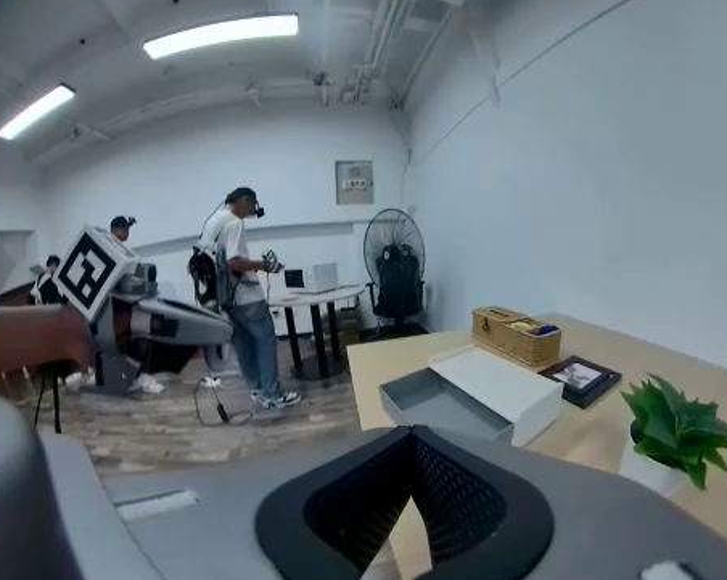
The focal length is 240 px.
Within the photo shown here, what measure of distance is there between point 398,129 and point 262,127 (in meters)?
1.66

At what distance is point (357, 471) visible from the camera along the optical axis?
6.4 cm

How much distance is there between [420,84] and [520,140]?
6.008 ft

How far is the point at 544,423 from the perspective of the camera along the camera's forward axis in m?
0.31

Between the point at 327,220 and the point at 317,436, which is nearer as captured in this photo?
the point at 317,436

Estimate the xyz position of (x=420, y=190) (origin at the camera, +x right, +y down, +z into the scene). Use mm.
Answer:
(607, -1131, 2594)

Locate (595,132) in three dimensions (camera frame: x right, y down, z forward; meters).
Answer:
(0.891, -0.683, 0.617)

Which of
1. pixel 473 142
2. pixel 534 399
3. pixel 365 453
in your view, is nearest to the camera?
pixel 365 453

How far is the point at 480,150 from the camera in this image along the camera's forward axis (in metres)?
1.45

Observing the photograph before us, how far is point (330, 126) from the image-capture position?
9.105 ft

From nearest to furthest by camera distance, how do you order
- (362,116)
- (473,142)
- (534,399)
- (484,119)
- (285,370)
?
(534,399), (484,119), (473,142), (285,370), (362,116)

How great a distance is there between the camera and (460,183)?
5.784ft

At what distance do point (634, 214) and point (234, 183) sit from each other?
3458mm

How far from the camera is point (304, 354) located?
267.4 centimetres

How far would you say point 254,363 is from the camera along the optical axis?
174.9cm

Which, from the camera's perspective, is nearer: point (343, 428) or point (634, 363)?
point (634, 363)

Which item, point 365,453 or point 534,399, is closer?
point 365,453

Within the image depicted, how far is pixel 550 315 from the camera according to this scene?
2.988ft

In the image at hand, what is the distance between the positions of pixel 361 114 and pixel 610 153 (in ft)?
9.64

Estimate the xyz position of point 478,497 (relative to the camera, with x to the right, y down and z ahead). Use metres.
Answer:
(0.030, 0.058, 0.049)

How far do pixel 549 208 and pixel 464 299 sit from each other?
3.507 feet

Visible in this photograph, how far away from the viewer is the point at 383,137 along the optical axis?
112.50 inches

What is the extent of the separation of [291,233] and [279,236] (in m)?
0.16
